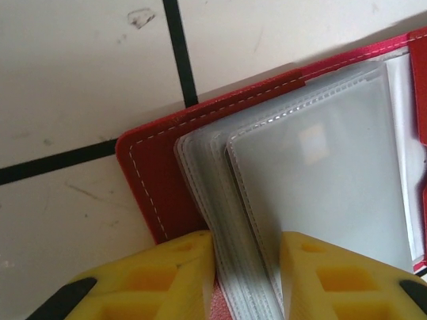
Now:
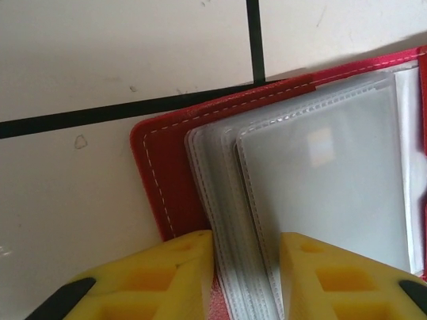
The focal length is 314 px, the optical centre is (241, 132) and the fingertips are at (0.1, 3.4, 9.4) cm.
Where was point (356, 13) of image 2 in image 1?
[300, 31]
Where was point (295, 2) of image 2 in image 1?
[227, 28]
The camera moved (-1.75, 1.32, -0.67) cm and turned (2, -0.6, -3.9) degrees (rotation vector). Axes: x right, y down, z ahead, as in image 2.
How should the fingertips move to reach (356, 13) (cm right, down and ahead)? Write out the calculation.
Match in image 1: (300, 31)
Lens distortion: small
With the camera's turn undone = (300, 31) rotated by (-2, 0.6, 3.9) degrees = (309, 47)
Parallax in x = 309 - 356 = -47 px
Pixels from centre = 309 - 241 = 68 px
Depth = (focal length * move right - pixels from centre * move ahead) / parallax = (314 * (-1.75) - 68 * (-0.67)) / (-47) = (-549.5 - (-45.56)) / (-47) = -503.94 / (-47) = 10.7 cm
Right of the camera = (x - centre x) * depth / focal length = (356 - 241) * 10.7 / 314 = 3.9 cm
Down from the camera = (y - centre y) * depth / focal length = (13 - 132) * 10.7 / 314 = -4.1 cm
Offset = (right, down, depth) - fingertips = (3.9, -4.1, 10.7) - (0.1, 3.4, 9.4) = (3.8, -7.5, 1.3) cm
Would closing now pinch that exact spot? no
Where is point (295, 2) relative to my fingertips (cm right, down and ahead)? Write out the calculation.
Match in image 1: (227, 28)
Lens distortion: small
With the camera's turn undone = (227, 28) rotated by (-2, 0.6, 3.9) degrees = (237, 39)
Parallax in x = 237 - 295 = -58 px
Pixels from centre = 237 - 241 = -4 px
Depth = (focal length * move right - pixels from centre * move ahead) / parallax = (314 * (-1.75) - (-4) * (-0.67)) / (-58) = (-549.5 - 2.68) / (-58) = -552.18 / (-58) = 9.5 cm
Right of the camera = (x - centre x) * depth / focal length = (295 - 241) * 9.5 / 314 = 1.6 cm
Down from the camera = (y - centre y) * depth / focal length = (2 - 132) * 9.5 / 314 = -3.9 cm
Offset = (right, down, depth) - fingertips = (1.6, -3.9, 9.5) - (0.1, 3.4, 9.4) = (1.5, -7.3, 0.1) cm
Would closing now pinch that exact spot? no
